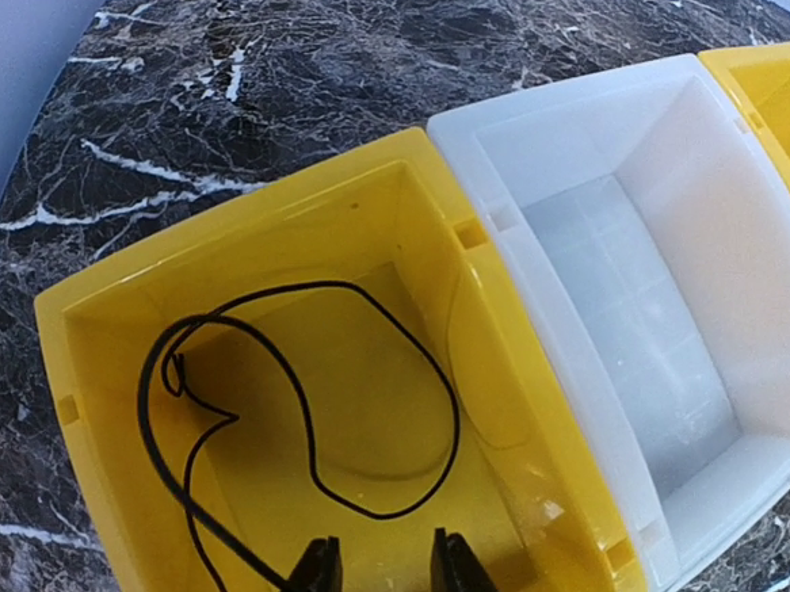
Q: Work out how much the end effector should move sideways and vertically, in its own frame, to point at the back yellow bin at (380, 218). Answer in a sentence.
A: To line the gripper up with the back yellow bin at (380, 218) in its own frame, it should move 0.1 inches left and 2.2 inches up.
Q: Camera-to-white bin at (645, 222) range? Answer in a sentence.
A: The white bin at (645, 222) appears at a camera distance of 7.7 inches.
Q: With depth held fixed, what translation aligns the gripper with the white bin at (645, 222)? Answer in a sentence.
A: Relative to where the gripper currently aims, the white bin at (645, 222) lies 4.9 inches right and 1.8 inches up.
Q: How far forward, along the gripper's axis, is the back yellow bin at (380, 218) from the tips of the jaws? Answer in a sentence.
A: The forward offset of the back yellow bin at (380, 218) from the gripper's fingertips along the gripper's axis is 3.1 inches.
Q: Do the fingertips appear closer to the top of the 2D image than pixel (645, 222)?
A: No.
